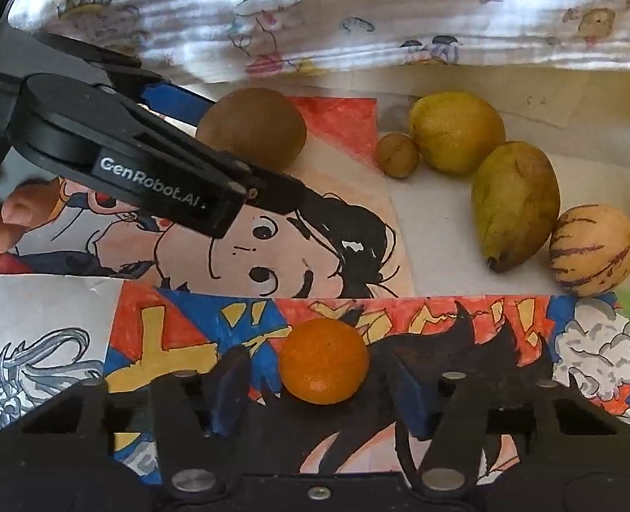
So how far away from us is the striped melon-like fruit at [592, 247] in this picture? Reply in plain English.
It's roughly 0.177 m from the lens.
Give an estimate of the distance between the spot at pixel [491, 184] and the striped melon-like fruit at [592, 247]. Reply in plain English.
~0.063 m
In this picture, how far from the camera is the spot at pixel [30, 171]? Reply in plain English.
Close to 0.140 m.
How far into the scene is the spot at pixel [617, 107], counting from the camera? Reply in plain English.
Estimated at 0.260 m.
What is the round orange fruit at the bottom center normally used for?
It is normally eaten as food or squeezed for juice.
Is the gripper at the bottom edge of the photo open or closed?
It is open.
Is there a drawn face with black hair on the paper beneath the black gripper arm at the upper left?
Yes, there is.
